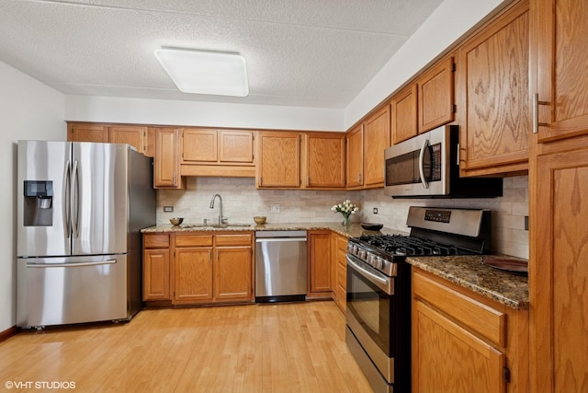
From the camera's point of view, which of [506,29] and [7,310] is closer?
[506,29]

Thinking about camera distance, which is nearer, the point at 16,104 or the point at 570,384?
the point at 570,384

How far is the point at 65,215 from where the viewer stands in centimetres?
254

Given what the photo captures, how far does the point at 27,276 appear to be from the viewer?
252cm

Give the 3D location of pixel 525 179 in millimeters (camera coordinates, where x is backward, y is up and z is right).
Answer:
(-1442, 92, 1287)

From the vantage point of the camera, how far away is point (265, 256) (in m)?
3.18

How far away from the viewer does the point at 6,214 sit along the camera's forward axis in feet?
8.02

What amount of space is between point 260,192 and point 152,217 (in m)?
1.44

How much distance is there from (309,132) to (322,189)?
2.65 ft

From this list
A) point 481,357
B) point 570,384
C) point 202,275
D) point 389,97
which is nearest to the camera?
point 570,384

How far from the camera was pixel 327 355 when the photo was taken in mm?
2121

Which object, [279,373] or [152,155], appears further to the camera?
[152,155]

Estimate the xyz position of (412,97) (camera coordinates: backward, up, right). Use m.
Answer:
(-2.01, 0.77, 0.91)

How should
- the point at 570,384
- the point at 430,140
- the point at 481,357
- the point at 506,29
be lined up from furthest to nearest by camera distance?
the point at 430,140 > the point at 506,29 > the point at 481,357 > the point at 570,384

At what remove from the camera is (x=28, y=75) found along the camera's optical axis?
2.65 meters

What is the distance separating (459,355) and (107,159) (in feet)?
10.5

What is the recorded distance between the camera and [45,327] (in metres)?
2.59

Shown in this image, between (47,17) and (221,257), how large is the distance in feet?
8.25

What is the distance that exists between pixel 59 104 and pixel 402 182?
12.8 feet

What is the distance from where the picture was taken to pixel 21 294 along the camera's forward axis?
2510 millimetres

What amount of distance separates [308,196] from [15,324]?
342cm

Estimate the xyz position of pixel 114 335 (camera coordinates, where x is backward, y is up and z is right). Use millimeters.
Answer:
(-2471, -1318, -1707)

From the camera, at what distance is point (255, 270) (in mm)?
3176
